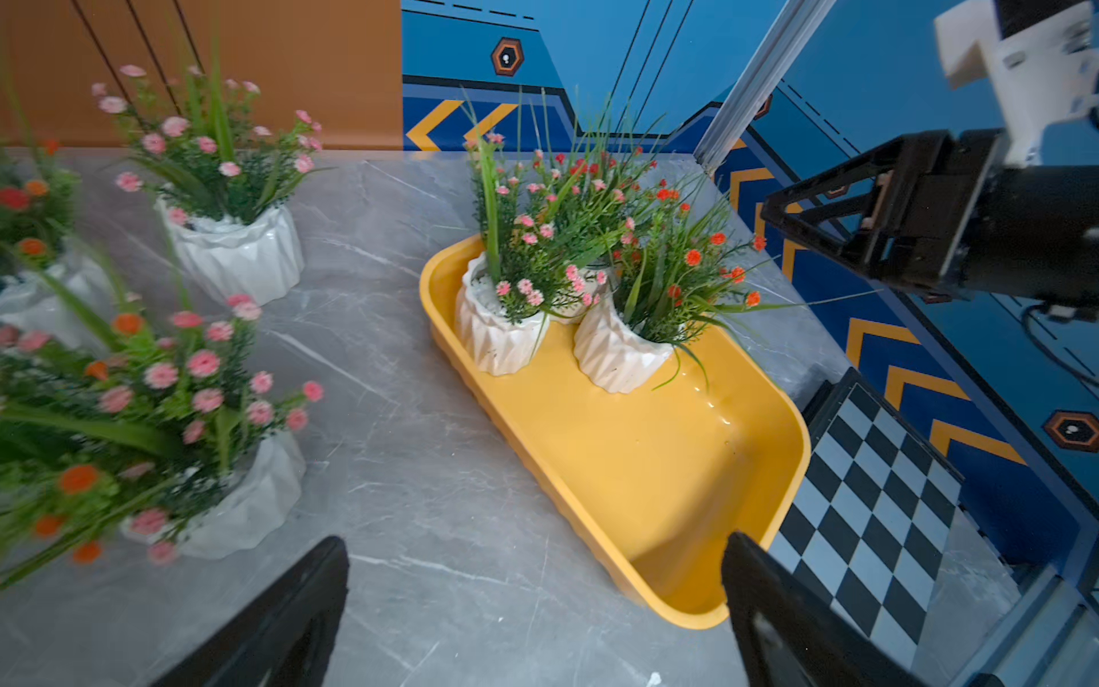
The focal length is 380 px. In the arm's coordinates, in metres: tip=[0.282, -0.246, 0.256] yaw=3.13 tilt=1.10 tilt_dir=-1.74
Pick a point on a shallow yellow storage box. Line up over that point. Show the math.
Shallow yellow storage box: at (665, 468)
Where the gripper would land: (441, 601)
Gap right in the picture: about 0.208 m
Gap up in the picture: about 0.107 m
Picture right, in the arm's axes = (cos(yaw), sin(yaw)) = (cos(3.13), sin(3.13)) = (-1.000, 0.012)
Picture up, in the arm's axes = (-sin(yaw), cos(yaw)) = (-0.012, -1.000)
Move = gap right * picture right + gap up * picture up = 0.208 * (-1.000, 0.012) + 0.107 * (-0.012, -1.000) = (-0.209, -0.105) m
Target = tip + move = (0.282, -0.246) + (-0.209, -0.105) = (0.073, -0.351) m
Length of the move = sqrt((-0.209)^2 + (-0.105)^2) = 0.234 m
Already lined up (within 0.02 m)? 0.234 >= 0.02, so no
